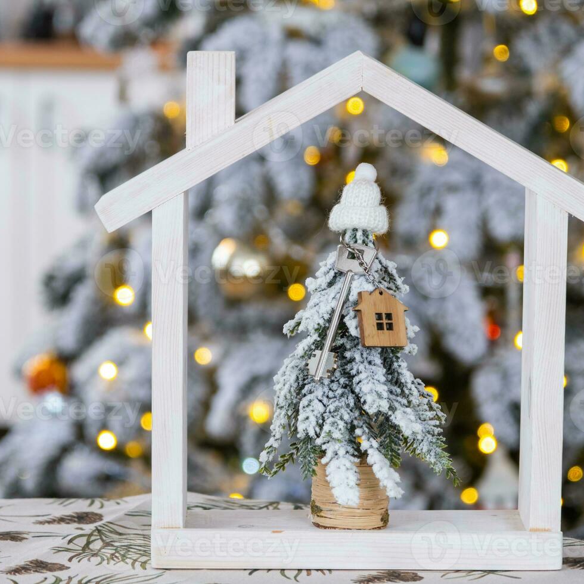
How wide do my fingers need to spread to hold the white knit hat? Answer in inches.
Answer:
1.6 inches
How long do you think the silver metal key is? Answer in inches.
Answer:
3.4 inches
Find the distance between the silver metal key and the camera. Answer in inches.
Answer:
30.9 inches
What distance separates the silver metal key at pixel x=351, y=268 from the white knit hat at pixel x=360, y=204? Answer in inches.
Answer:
1.6 inches
